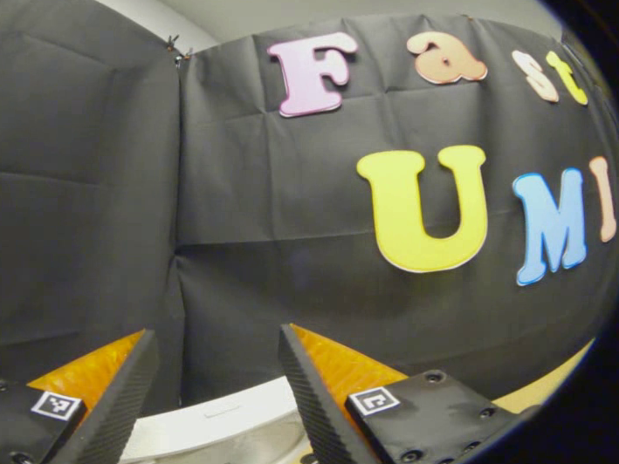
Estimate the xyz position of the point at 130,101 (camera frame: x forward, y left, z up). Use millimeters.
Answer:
(609, 500, 444)

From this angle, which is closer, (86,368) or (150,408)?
(86,368)

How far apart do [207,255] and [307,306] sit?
316 millimetres

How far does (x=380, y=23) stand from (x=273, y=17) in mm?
2339

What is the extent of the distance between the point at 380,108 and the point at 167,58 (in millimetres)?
868

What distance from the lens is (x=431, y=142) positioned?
659 mm

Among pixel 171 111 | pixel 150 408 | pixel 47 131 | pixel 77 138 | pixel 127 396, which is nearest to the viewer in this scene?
pixel 127 396

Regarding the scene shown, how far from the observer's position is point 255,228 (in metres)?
0.719

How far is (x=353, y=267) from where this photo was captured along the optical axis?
663 millimetres

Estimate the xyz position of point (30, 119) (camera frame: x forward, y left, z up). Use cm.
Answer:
(30.9, 55.2, 26.5)

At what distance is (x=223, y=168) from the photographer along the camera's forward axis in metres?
0.764

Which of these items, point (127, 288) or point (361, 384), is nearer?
point (361, 384)

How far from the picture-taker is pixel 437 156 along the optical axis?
0.652m

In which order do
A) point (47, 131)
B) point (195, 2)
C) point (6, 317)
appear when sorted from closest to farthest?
point (6, 317), point (47, 131), point (195, 2)

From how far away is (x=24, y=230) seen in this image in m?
0.319

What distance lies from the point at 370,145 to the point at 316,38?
0.514 metres

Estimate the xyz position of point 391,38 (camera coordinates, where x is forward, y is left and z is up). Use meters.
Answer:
(0.710, -0.356, 0.701)

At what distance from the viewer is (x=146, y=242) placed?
0.633 metres

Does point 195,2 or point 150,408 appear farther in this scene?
point 195,2

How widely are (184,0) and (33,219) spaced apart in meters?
3.187

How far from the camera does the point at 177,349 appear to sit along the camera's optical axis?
66.4 cm

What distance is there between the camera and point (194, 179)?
0.774 metres

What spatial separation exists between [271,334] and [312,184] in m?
0.446
